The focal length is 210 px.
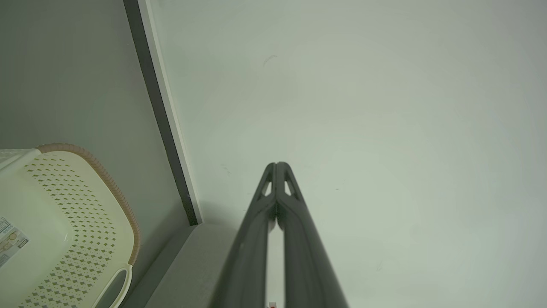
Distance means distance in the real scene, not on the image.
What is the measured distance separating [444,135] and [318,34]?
0.379 meters

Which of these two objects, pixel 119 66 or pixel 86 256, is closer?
pixel 86 256

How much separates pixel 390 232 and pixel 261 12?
71.8cm

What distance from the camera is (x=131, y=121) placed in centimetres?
58.5

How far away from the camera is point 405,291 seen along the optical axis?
0.761 meters

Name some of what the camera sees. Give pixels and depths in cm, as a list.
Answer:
- basket (64, 230): 41.9 cm

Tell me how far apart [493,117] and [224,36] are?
647 millimetres

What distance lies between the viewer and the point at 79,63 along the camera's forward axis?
42.3cm

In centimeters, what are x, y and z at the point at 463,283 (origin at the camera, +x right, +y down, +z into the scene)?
(66.9, 42.7, 69.3)

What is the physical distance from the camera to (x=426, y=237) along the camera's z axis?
63.8 cm

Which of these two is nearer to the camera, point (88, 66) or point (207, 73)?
point (88, 66)

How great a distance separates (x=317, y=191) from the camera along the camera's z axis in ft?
2.051

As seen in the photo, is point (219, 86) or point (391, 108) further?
point (219, 86)

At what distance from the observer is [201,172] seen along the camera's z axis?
809 mm

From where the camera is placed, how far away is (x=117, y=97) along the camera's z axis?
0.529 meters

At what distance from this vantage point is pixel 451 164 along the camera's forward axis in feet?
1.670

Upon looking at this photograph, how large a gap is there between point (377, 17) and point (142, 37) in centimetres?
56.0

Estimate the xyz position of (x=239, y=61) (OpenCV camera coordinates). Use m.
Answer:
(-0.091, -0.268, 0.542)
